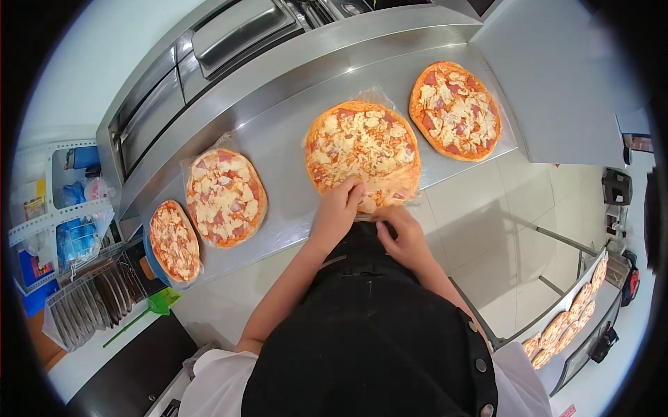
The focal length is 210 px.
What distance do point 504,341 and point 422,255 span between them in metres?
0.86

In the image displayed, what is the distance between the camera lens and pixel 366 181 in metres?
0.43

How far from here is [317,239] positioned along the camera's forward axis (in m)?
0.33

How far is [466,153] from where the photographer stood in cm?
39.3

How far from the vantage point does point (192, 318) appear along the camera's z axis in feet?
5.63

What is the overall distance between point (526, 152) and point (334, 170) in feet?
5.36

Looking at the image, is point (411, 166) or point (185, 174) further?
point (185, 174)

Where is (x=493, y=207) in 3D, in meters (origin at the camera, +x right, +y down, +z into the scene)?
(1.097, -0.097, 1.196)

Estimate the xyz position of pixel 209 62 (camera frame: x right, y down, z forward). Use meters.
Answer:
(-0.315, -0.393, 0.346)

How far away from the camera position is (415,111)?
1.297 ft

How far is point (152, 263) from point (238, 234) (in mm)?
986

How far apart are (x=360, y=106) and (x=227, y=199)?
37.5 cm

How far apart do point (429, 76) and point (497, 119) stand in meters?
0.21

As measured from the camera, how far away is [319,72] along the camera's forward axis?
37.4 centimetres

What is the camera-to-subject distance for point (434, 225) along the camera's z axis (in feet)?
4.13

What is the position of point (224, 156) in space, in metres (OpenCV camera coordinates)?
(-0.262, -0.150, 0.434)

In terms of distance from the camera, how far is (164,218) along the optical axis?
512 millimetres

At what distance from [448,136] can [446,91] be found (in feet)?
0.37

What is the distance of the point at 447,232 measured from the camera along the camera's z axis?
49.74 inches
